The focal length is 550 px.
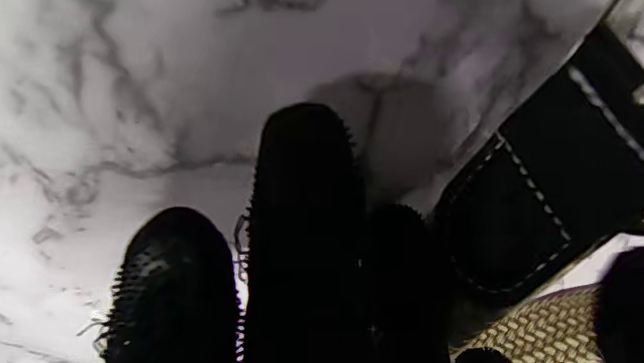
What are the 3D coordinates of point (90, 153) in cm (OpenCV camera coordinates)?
(-3.9, -0.4, 10.6)

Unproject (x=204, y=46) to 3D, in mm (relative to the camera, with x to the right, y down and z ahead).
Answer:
(-18, -21, 95)

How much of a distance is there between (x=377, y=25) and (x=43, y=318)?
104mm

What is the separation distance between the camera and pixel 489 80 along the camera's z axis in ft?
0.37

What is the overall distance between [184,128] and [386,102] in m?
0.04

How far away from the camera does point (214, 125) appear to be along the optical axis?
0.11 meters

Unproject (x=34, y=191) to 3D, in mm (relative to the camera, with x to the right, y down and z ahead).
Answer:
(-50, 2, 110)

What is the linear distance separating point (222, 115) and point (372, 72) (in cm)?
2.8

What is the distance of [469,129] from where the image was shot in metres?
0.12

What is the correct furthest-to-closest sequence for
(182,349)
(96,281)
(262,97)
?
(96,281)
(262,97)
(182,349)

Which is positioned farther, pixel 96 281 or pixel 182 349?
pixel 96 281

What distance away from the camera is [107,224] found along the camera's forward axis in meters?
0.12

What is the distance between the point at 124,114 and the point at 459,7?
2.36 inches

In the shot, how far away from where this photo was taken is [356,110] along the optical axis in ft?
0.37

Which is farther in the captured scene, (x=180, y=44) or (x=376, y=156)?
(x=376, y=156)

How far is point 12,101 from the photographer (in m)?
0.10

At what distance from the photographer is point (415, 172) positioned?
0.426 ft

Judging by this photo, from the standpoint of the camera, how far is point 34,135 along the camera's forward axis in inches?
3.96

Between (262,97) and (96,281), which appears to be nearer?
(262,97)

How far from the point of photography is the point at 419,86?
11.0 cm

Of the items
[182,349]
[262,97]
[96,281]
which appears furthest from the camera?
[96,281]

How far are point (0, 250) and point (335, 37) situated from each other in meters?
0.08
